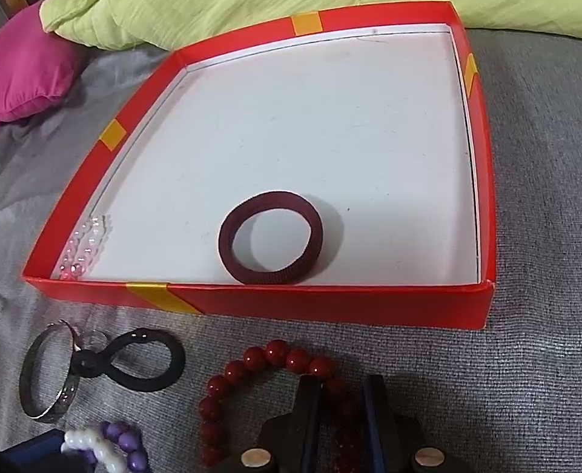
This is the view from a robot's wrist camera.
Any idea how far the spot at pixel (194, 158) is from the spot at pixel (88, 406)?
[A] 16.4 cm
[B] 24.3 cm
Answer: [A] 16.4 cm
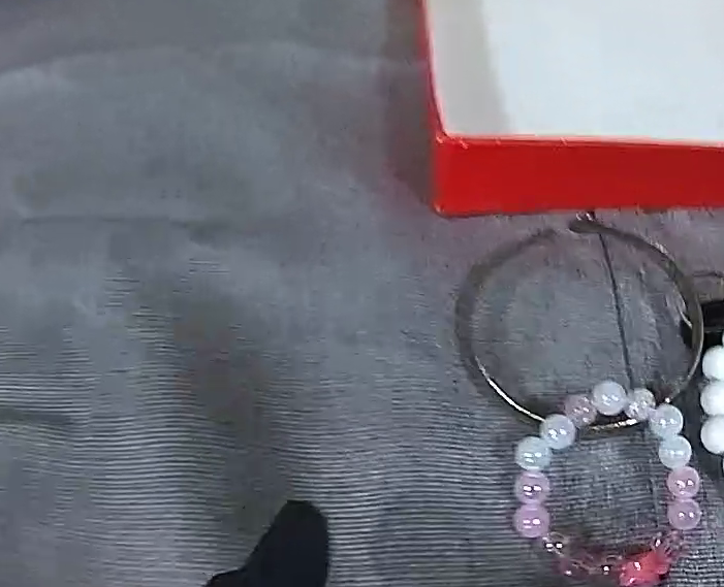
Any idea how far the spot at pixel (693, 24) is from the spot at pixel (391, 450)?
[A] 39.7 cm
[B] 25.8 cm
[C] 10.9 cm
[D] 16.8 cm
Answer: [B] 25.8 cm
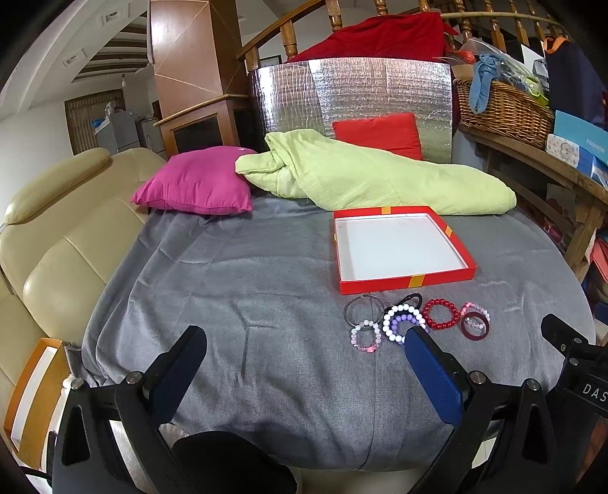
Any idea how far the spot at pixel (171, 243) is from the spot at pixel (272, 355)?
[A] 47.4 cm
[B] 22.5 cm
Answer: [A] 47.4 cm
